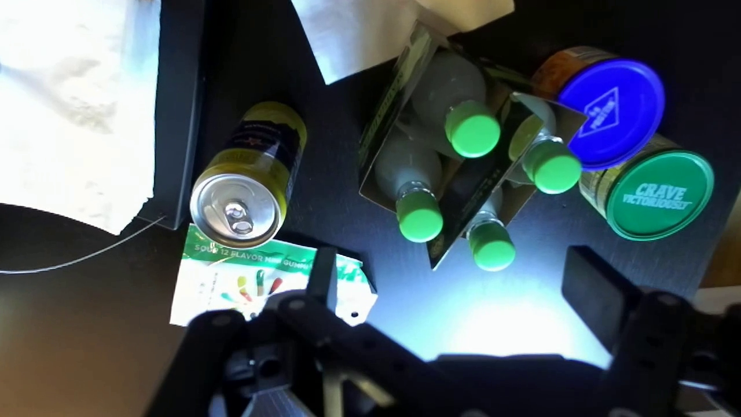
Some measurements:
Query: If the bottles @ (410, 168) and the yellow-and-navy can @ (252, 174) traded places in a tray, with the bottles @ (410, 168) moving to where the yellow-and-navy can @ (252, 174) is, which way in the image would the bottles @ (410, 168) move, left or right?
Result: left
Query: The gripper is over the yellow-and-navy can @ (252, 174) and must go to the white-printed blue lid @ (613, 116). Which way across the image should it move, left or right?
Result: right
Query: Filling the blank in 'the white-printed blue lid @ (613, 116) is to the ___ of the bottles @ (410, 168)', which word makes it true, left or right?
Result: right
